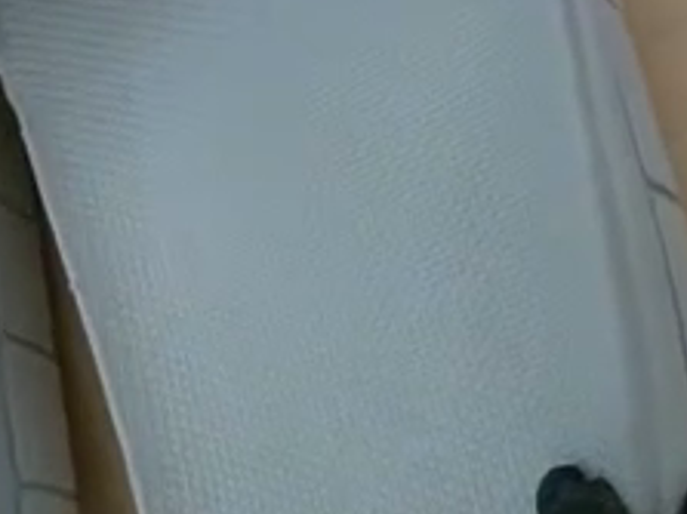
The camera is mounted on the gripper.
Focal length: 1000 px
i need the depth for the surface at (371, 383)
It's about 147 millimetres away.

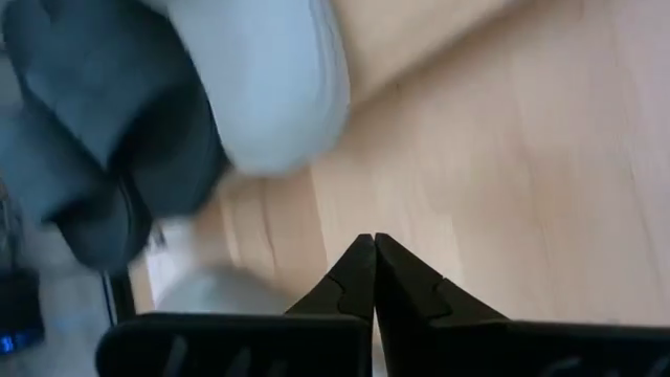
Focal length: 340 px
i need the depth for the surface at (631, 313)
It's about 177 millimetres away.

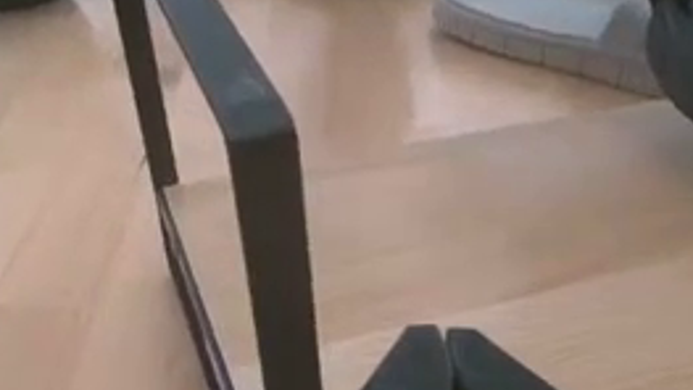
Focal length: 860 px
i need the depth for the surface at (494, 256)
It's about 316 millimetres away.

